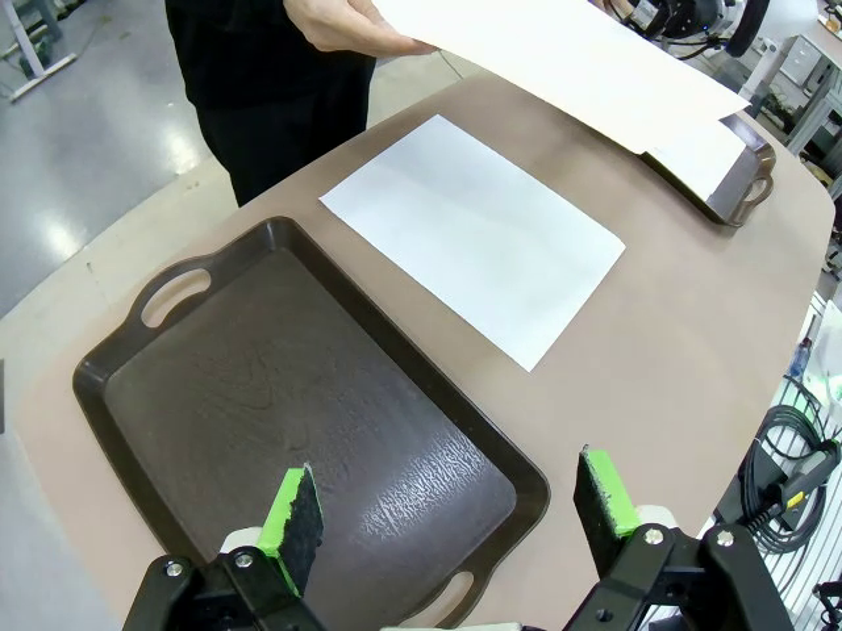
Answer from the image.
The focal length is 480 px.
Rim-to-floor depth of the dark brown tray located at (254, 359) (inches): 0.8 inches
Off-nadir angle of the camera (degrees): 25°
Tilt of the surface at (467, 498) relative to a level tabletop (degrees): 1°
